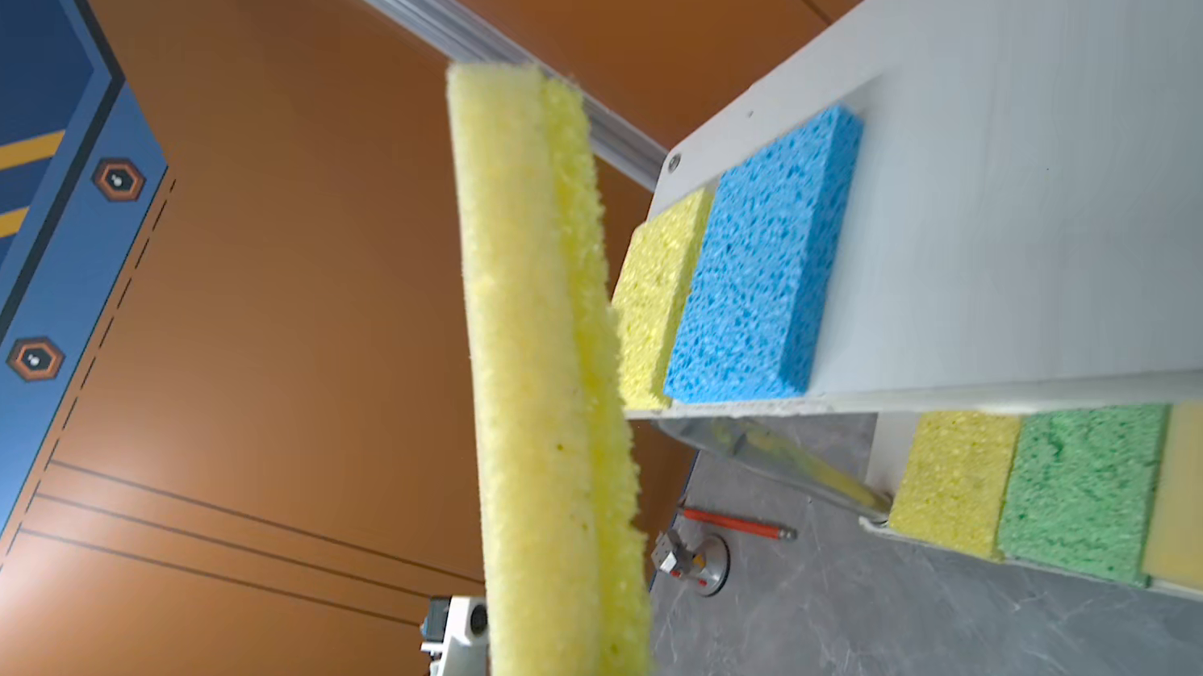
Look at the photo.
As the camera sees it, getting the blue sponge at (746,336) to the whitish sponge at (553,434) takes a move of 7.3 cm to the left, 2.3 cm down and 15.7 cm back.
Pushing the whitish sponge at (553,434) to the pale yellow sponge at (946,511) moves it, in depth from the camera, farther
Considering only the image's vertical axis, the way the blue sponge at (746,336) lies from the pale yellow sponge at (946,511) is up.
In this photo, the way the pale yellow sponge at (946,511) must go, left or right, to reach the blue sponge at (746,336) is left.
